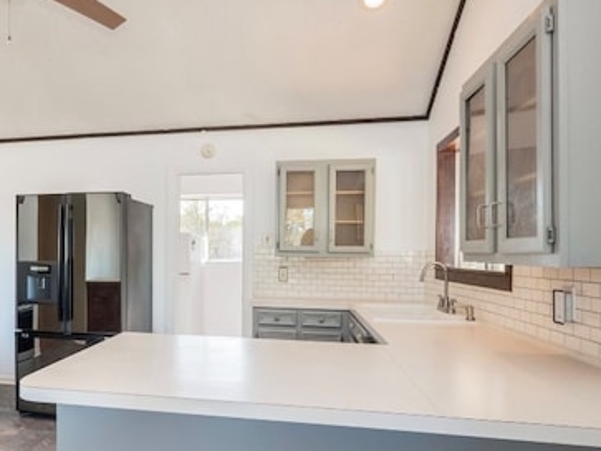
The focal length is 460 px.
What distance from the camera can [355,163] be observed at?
155 inches

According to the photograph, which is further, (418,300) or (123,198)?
(418,300)

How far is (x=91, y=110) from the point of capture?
12.9 ft

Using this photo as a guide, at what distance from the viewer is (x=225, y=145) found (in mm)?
4216

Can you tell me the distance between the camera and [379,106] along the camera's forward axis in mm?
4062

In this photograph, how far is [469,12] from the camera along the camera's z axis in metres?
3.21

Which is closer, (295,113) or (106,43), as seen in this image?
(106,43)

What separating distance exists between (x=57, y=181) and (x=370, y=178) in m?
2.96

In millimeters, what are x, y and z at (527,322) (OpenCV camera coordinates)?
(989, 454, 2284)

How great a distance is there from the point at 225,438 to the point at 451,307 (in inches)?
87.7

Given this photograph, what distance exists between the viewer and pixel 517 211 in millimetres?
1599

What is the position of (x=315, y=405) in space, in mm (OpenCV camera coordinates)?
(26, 416, 1045)

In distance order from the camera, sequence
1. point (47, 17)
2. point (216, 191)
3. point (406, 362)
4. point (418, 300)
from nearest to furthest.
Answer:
point (406, 362)
point (47, 17)
point (418, 300)
point (216, 191)

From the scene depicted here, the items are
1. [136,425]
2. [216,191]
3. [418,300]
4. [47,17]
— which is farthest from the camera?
[216,191]

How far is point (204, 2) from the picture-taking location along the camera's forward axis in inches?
124

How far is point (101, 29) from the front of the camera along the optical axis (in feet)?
10.7

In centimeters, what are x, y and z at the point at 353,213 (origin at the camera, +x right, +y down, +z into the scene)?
(39, -8, 395)

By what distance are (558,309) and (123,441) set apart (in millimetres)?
1680

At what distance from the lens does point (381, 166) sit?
4191 millimetres

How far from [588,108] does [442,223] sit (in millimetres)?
2400

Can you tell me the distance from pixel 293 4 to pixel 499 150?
2.03m

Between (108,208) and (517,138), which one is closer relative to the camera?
(517,138)

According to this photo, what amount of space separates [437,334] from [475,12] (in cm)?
196
